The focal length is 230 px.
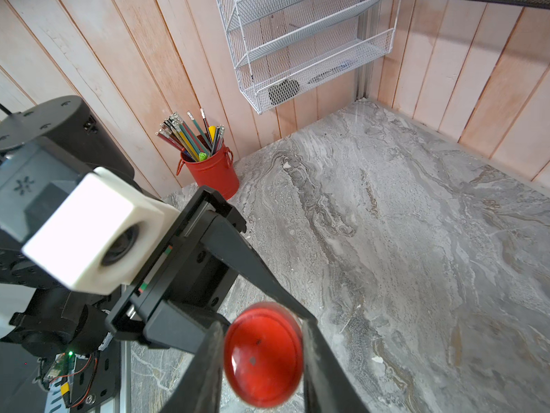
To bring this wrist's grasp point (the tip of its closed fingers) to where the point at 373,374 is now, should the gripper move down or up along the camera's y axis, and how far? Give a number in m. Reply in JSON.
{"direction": "down", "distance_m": 0.146}

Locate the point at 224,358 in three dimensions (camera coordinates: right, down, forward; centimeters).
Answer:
(-1.9, 5.3, 8.6)

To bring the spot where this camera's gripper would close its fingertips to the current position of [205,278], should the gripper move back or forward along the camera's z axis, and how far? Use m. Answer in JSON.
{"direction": "forward", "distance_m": 0.058}

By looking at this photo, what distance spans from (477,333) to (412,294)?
0.075m

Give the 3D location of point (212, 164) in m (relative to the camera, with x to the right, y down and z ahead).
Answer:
(-0.127, -0.079, 0.457)

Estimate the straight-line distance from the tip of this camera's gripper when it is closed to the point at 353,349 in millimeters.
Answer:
276

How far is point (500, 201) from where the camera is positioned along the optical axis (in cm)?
39.9

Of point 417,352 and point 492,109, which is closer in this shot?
point 417,352

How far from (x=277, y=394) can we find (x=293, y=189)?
44.3cm

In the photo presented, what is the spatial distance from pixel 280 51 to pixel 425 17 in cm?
30.0

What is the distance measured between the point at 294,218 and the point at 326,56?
0.398m

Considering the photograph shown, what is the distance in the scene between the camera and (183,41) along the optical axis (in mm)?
465

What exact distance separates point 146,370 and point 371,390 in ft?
1.041

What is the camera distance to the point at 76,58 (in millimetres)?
408

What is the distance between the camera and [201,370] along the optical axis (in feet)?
0.225

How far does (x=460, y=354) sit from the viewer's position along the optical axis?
292mm

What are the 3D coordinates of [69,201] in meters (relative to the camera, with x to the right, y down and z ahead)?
(-0.067, -0.002, 0.072)

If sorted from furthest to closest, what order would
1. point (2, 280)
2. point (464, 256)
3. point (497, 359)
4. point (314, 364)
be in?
point (464, 256)
point (497, 359)
point (2, 280)
point (314, 364)

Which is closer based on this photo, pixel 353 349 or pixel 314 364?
pixel 314 364

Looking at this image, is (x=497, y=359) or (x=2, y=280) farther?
(x=497, y=359)

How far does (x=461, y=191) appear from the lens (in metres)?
0.426

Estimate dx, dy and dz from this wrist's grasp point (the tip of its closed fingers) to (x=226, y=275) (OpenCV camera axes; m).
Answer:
(-0.031, -0.004, 0.066)

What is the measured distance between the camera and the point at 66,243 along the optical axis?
0.232 feet

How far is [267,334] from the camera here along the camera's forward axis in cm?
8.7

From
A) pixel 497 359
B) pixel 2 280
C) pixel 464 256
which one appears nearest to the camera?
pixel 2 280

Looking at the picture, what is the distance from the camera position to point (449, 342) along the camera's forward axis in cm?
30.1

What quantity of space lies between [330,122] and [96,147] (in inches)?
23.15
